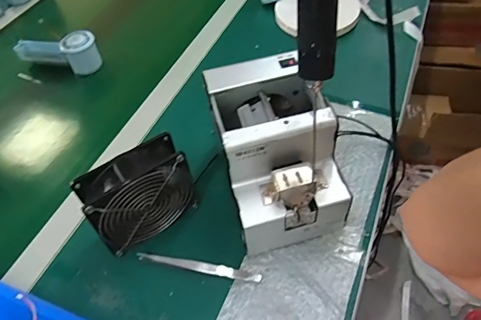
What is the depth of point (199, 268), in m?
0.473
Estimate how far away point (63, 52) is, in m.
0.717
